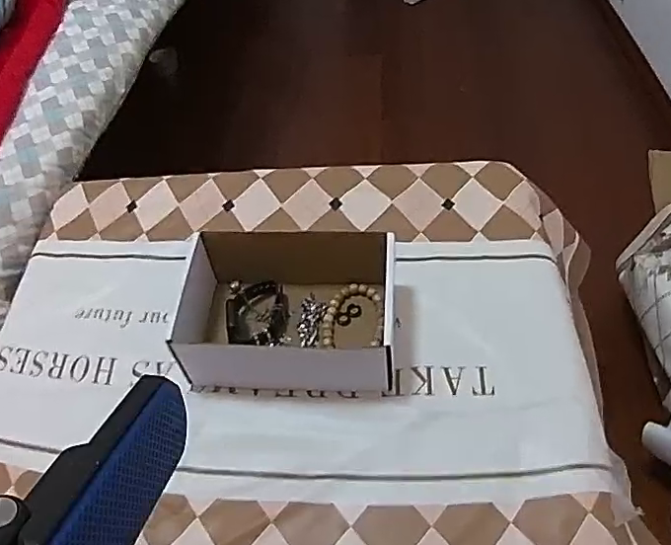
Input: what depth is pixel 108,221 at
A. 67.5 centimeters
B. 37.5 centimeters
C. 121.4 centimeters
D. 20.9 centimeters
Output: A
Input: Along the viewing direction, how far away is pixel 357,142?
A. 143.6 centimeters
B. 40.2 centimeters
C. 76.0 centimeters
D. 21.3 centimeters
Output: A
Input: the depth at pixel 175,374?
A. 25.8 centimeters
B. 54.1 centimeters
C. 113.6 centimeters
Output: B
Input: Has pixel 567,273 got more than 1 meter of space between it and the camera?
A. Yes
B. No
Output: B
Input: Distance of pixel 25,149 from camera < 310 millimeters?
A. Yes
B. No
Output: B
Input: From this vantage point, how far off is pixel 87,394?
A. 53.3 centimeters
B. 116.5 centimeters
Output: A
